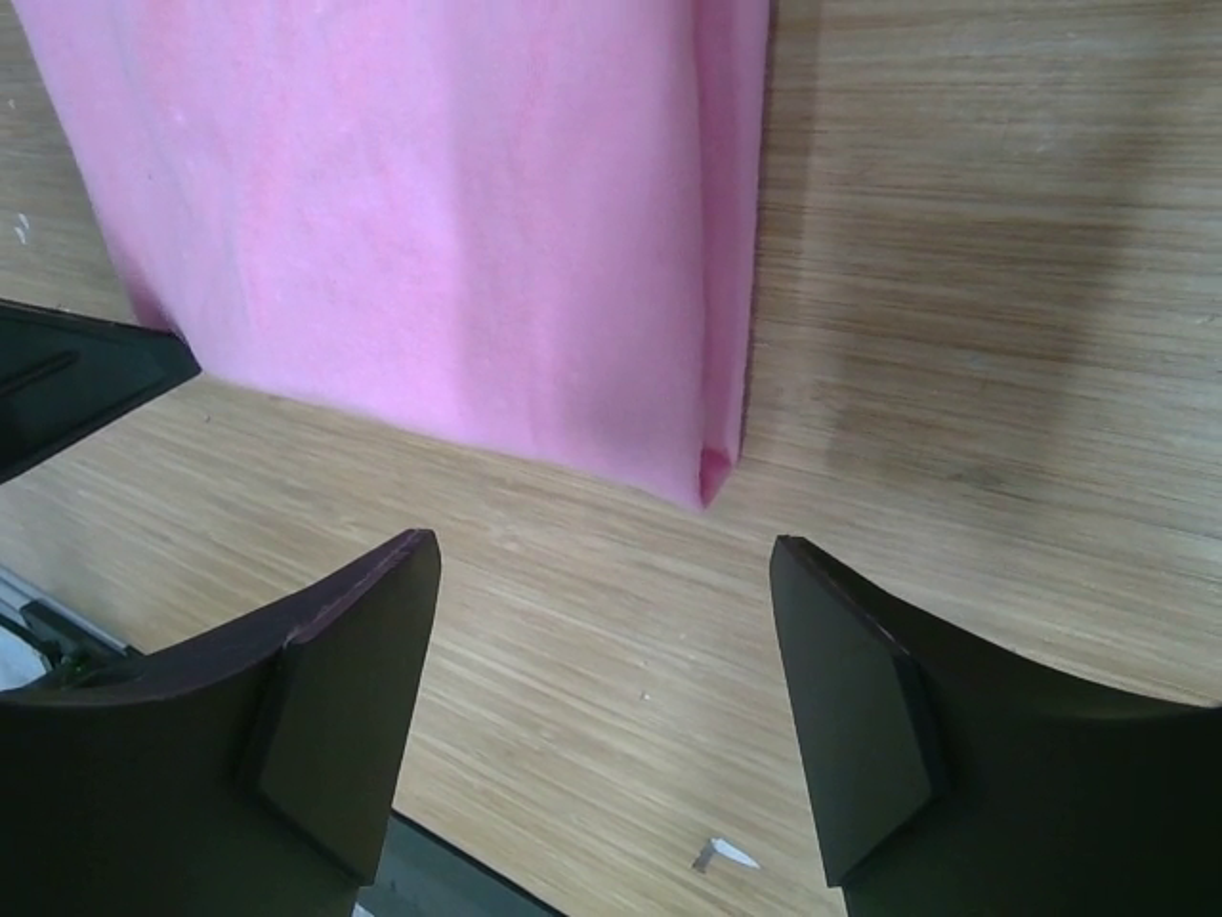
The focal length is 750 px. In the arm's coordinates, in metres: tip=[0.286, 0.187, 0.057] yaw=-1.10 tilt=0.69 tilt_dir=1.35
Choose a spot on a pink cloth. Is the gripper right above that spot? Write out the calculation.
Pink cloth: at (461, 220)
Spot straight below the gripper: (675, 485)
Gap right in the image ≈ -0.058 m
Gap up in the image ≈ 0.055 m
Image right, in the arm's axes = (cos(yaw), sin(yaw)) = (cos(-1.10), sin(-1.10)) = (0.454, -0.891)
Image up, in the arm's axes = (-sin(yaw), cos(yaw)) = (0.891, 0.454)
Move = gap right × image right + gap up × image up = -0.058 × (0.454, -0.891) + 0.055 × (0.891, 0.454) = (0.023, 0.077) m
Target = tip + move = (0.286, 0.187) + (0.023, 0.077) = (0.309, 0.264) m
Length of the move = √(0.023² + 0.077²) = 0.080 m
Lined up (within 0.02 m)? 0.080 ≥ 0.02, so no
